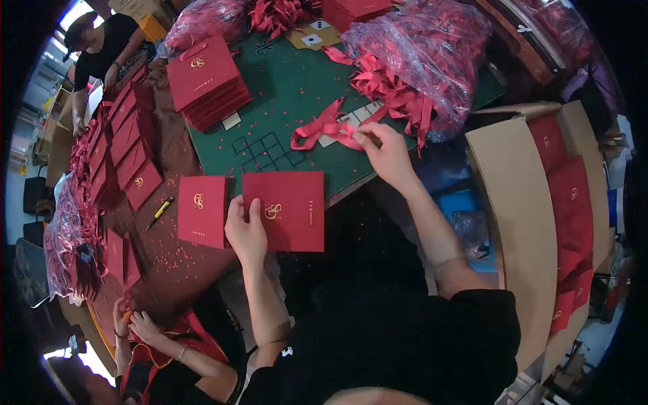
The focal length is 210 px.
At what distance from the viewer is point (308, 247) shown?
357 millimetres

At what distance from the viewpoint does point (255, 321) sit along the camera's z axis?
0.329 m

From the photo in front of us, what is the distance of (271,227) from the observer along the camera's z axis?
0.359m

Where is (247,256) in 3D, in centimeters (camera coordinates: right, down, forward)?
(-12.2, 8.4, 30.7)

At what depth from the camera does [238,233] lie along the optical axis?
30.1cm

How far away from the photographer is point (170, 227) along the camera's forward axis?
0.385 metres

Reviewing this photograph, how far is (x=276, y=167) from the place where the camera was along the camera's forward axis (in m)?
0.377

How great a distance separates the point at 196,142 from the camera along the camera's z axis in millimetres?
391

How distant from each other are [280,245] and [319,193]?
116mm

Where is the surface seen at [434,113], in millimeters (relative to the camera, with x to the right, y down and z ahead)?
(226, -183, 351)

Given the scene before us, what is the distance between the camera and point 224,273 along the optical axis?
1.290 feet

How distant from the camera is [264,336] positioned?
31.9 cm

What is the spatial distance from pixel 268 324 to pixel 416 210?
333 millimetres

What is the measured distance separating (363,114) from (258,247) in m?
0.318

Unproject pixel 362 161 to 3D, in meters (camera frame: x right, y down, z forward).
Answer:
(0.073, -0.078, 0.379)
